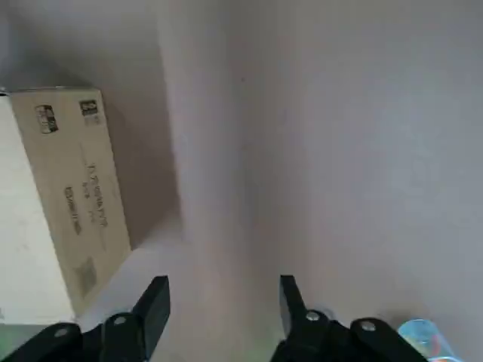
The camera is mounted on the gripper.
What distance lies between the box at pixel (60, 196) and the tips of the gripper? 368 mm
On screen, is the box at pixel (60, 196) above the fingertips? yes
